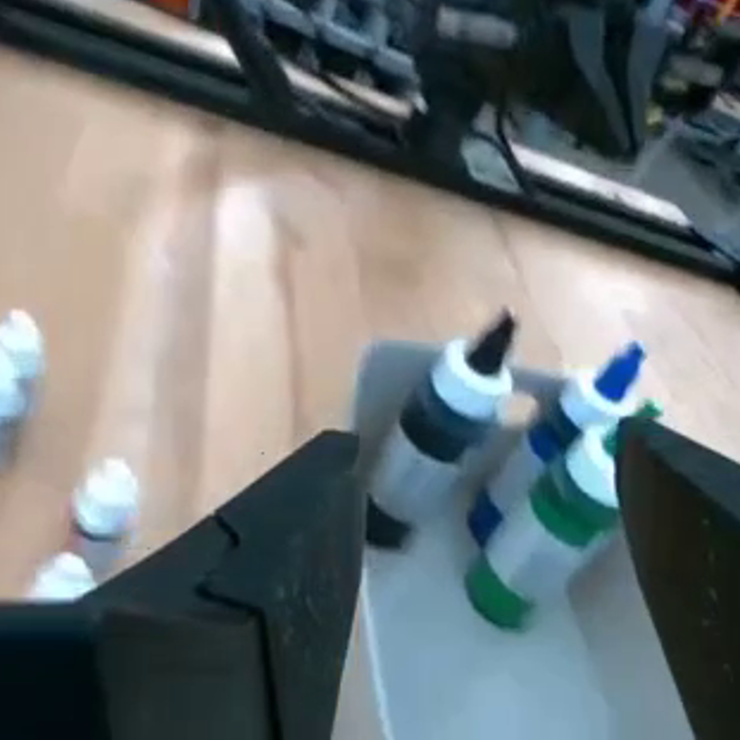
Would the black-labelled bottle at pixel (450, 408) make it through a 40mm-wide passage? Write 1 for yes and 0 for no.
1
